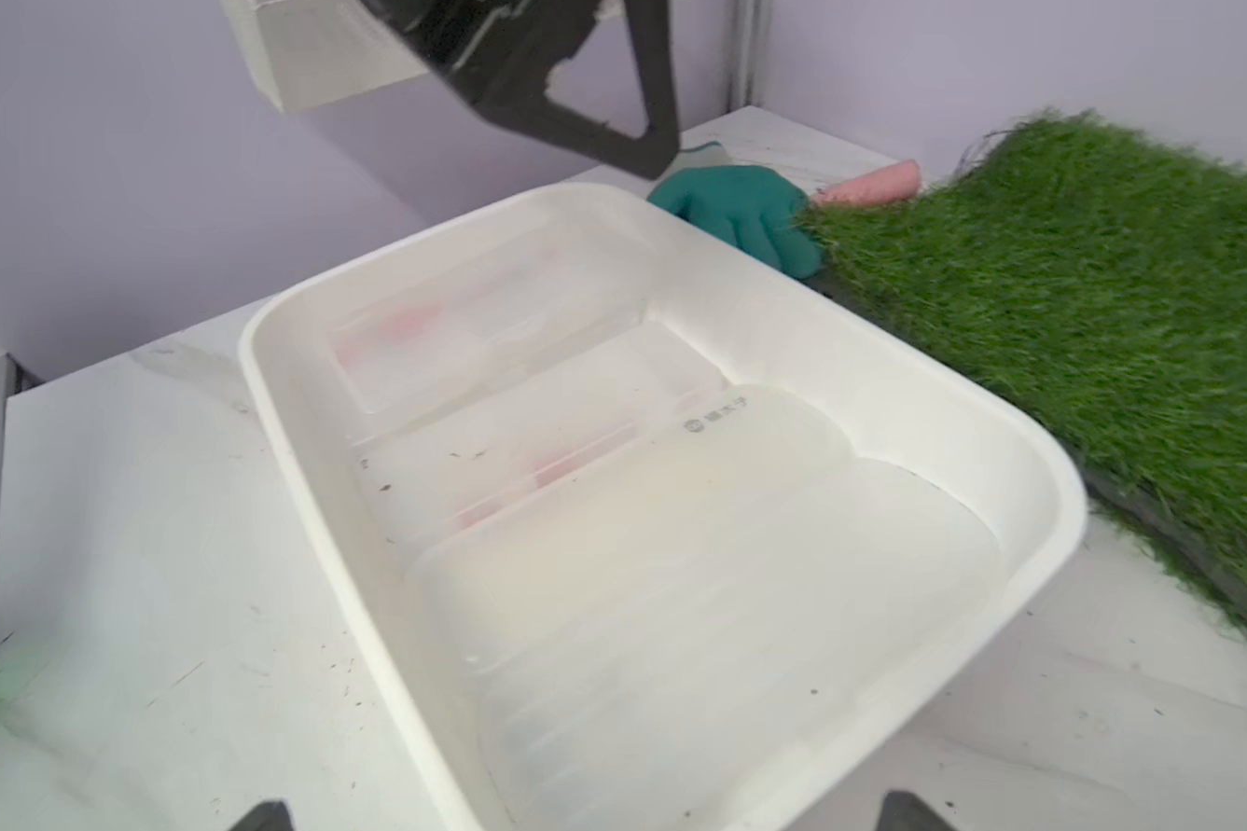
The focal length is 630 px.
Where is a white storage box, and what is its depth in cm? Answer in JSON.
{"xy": [676, 523], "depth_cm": 28.6}
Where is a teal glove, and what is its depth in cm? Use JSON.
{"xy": [739, 200], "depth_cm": 47.6}
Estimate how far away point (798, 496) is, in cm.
28.9
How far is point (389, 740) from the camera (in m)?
0.259
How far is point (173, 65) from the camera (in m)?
0.447
